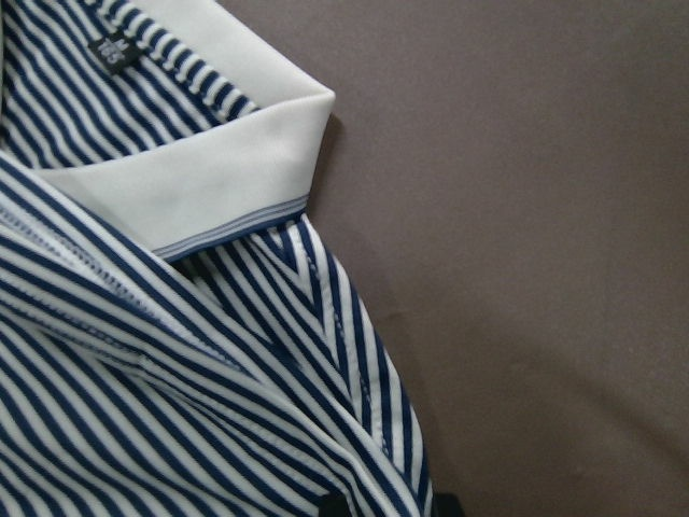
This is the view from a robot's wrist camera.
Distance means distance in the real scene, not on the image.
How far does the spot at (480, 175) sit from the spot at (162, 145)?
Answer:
0.107 m
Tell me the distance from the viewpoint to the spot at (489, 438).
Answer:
0.149 m
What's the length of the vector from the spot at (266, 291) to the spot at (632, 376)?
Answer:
0.114 m
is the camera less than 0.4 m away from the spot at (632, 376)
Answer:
yes
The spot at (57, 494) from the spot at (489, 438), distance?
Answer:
0.135 m
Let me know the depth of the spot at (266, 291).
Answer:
0.159 m
